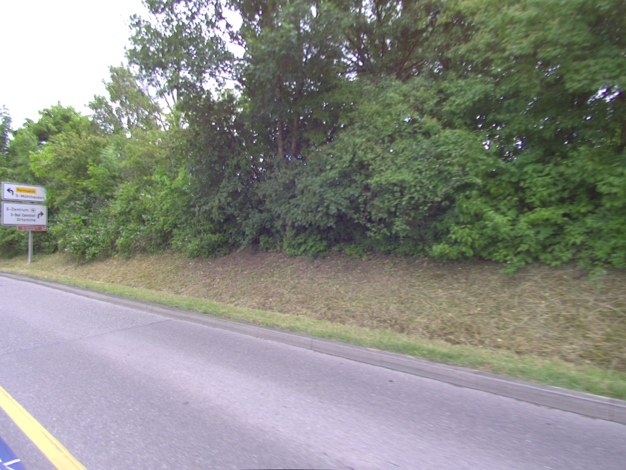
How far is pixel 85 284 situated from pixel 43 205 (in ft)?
32.4

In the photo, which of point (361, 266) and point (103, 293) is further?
point (103, 293)

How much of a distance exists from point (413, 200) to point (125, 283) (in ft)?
29.5

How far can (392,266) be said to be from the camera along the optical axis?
7.39 m

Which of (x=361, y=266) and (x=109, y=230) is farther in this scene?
(x=109, y=230)

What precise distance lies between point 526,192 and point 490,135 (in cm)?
105

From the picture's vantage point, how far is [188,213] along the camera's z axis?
1165 centimetres

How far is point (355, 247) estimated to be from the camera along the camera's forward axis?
807 cm

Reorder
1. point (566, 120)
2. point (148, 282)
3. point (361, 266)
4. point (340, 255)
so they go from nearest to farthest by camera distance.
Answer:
point (566, 120)
point (361, 266)
point (340, 255)
point (148, 282)

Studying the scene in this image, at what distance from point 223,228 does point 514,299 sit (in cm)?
729

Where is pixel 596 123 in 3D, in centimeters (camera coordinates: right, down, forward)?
(399, -153, 575)

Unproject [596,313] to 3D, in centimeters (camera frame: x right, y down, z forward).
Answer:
(347, 94, 502)

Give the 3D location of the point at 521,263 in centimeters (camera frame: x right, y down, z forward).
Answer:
(310, 41, 602)

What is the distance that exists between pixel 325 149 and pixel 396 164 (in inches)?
72.7

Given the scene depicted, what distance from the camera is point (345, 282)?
7.48 metres

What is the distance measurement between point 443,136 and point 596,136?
216cm

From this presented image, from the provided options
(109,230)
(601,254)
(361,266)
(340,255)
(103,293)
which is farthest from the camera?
(109,230)

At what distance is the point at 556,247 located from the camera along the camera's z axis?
5.98 metres

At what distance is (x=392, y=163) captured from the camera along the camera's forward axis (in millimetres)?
6566

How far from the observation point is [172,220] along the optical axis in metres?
11.7

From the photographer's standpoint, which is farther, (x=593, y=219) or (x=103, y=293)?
(x=103, y=293)

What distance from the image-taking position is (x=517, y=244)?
624 centimetres

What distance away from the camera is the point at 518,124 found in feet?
20.2
